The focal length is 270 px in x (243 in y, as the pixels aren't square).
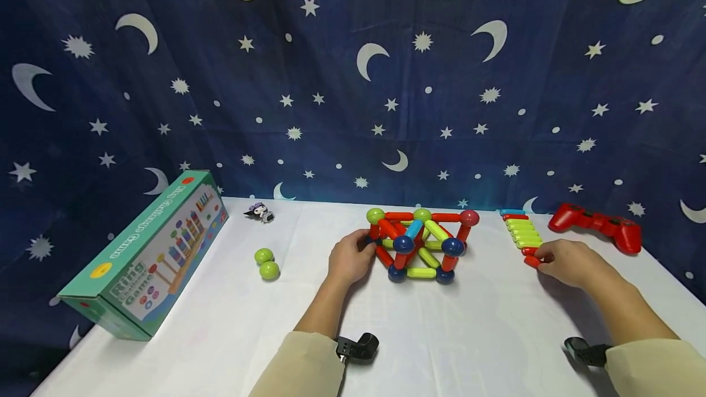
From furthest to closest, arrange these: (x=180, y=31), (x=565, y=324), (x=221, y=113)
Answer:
(x=221, y=113)
(x=180, y=31)
(x=565, y=324)

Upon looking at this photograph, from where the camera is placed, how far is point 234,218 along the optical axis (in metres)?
0.638

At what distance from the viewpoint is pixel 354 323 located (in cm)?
42.5

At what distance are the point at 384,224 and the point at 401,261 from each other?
0.074m

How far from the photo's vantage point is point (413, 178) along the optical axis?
0.632 metres

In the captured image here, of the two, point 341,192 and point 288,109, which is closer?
point 288,109

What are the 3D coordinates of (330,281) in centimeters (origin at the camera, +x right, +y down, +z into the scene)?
(-3.6, 14.7, 42.3)

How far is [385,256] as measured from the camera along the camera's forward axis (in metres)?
0.518

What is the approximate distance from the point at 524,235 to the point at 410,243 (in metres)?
0.302

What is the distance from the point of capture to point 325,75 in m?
0.499

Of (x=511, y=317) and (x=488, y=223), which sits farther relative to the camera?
(x=488, y=223)

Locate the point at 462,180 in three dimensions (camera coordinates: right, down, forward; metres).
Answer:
(0.260, -0.046, 0.634)

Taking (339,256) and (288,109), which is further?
(288,109)

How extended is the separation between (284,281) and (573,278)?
0.466m

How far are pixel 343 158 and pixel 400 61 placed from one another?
254mm

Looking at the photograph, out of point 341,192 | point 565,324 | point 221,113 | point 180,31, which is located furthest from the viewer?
point 341,192

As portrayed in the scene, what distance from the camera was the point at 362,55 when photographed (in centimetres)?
47.6

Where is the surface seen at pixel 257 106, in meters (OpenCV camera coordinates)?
(-0.202, -0.217, 0.560)

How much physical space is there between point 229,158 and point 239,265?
294mm

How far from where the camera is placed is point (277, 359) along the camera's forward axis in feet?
1.081

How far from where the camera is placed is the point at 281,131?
597 mm

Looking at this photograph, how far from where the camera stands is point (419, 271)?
481mm

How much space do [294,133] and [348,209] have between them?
239mm
